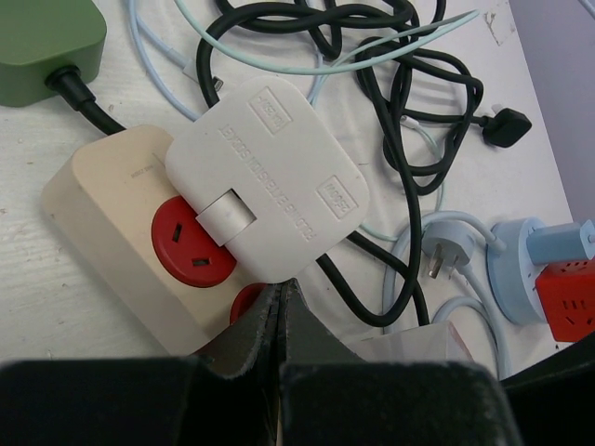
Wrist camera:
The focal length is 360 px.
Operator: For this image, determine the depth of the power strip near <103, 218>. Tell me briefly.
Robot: Close to 0.118 m.
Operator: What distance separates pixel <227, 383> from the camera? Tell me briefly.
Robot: Roughly 0.043 m from the viewpoint.
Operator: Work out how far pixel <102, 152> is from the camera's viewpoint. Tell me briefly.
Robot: Estimated at 0.122 m.
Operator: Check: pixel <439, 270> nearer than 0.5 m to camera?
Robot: Yes.
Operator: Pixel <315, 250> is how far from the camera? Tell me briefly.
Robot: 0.129 m or so.
